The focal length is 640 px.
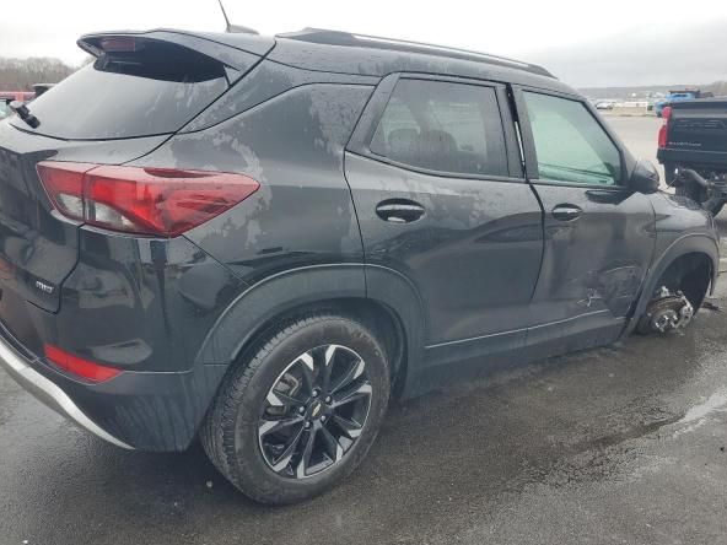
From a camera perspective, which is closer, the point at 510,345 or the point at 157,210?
the point at 157,210

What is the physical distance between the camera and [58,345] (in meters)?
2.17

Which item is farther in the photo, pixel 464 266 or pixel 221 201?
pixel 464 266

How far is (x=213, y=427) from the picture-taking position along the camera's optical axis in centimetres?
233

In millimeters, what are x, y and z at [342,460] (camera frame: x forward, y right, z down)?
(2665, -90, 786)

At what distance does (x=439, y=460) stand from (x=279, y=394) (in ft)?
3.19

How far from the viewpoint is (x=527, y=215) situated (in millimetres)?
3024

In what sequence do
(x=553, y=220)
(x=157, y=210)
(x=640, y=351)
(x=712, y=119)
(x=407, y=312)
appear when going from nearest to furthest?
(x=157, y=210) < (x=407, y=312) < (x=553, y=220) < (x=640, y=351) < (x=712, y=119)

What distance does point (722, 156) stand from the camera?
314 inches

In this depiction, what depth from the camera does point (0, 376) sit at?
3581 millimetres

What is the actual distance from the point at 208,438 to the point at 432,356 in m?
1.05

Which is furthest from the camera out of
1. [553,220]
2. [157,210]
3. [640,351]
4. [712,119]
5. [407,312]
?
[712,119]

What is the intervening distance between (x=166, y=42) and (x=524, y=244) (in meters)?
1.79

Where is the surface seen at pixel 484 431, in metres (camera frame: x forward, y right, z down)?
(3.25, 0.61, 0.80)

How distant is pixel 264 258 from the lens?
2.20 m

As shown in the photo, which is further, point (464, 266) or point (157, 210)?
point (464, 266)

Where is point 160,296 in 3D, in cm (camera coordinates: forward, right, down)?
(204, -65, 8)

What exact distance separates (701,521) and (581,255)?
135 centimetres

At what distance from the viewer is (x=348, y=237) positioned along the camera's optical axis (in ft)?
7.83

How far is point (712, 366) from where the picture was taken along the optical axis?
4.20m

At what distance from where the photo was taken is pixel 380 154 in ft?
8.39

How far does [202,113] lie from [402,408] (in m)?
1.97

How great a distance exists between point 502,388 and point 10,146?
2787mm
